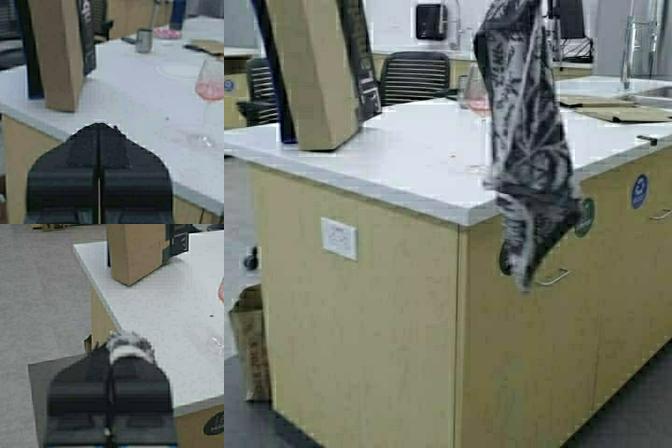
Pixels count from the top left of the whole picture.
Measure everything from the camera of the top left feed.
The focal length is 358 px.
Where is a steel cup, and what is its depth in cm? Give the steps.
Pixel: (143, 40)
Edge pixels: (143, 53), (145, 28)
Size in pixels = sqrt((145 - 143)^2 + (53 - 28)^2) = 25 px
True size: about 11.4 cm
Distance from the camera = focal length * true size / size in pixels = 358 * 11.4 / 25 = 163.2 cm
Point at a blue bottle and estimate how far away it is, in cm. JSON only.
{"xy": [178, 12], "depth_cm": 216.9}
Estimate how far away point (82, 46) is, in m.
1.201
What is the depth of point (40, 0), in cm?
91.3
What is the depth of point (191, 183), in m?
0.774
